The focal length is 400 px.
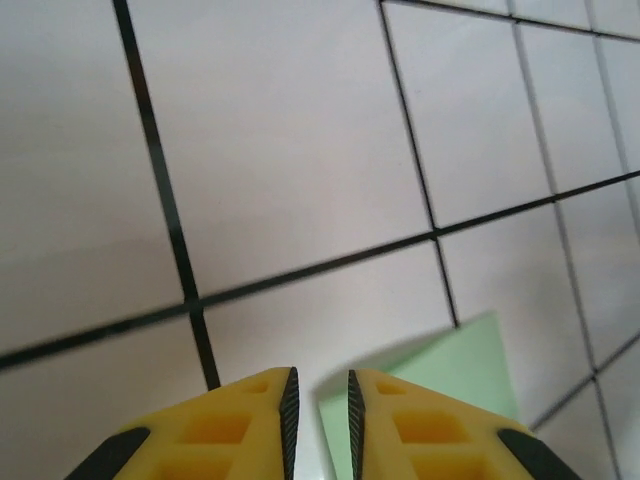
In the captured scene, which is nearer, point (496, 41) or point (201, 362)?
point (201, 362)

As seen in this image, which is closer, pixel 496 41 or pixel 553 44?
pixel 496 41

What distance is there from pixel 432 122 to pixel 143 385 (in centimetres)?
14.4

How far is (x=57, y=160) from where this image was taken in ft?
0.311

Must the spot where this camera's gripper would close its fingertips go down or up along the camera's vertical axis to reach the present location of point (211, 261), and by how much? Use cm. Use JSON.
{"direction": "up", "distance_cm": 2.9}

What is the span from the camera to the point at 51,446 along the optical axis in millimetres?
88

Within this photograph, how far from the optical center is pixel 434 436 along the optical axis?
0.071 m

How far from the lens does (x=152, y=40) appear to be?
11.0 cm

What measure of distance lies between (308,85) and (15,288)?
0.339ft

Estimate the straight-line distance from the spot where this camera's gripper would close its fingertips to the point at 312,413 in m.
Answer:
0.035

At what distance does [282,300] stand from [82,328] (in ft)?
0.176

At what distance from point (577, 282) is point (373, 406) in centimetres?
19.9

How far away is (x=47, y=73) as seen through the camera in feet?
0.314

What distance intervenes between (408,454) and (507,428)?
0.060ft

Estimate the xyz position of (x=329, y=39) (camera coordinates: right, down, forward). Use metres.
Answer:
(0.004, -0.074, 0.143)

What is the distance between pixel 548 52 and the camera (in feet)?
0.750

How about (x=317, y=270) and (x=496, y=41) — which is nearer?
(x=317, y=270)

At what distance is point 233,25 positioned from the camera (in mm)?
124

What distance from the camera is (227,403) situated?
0.072m

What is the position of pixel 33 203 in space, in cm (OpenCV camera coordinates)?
(-6.6, -0.9, 9.1)

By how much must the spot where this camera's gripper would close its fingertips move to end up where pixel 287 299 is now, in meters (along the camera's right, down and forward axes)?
(-0.011, -0.016, 0.029)

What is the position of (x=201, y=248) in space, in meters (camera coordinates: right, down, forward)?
(-0.033, 0.002, 0.111)

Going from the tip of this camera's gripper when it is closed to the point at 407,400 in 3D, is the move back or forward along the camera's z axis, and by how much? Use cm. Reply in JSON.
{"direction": "back", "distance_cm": 2.1}

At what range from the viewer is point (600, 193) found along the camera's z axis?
0.244 m

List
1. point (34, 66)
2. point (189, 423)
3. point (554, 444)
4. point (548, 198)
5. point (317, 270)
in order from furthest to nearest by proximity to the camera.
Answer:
point (548, 198) > point (554, 444) > point (317, 270) > point (34, 66) > point (189, 423)

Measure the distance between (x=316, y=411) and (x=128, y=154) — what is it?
9.3 centimetres

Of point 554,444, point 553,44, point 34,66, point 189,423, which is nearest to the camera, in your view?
point 189,423
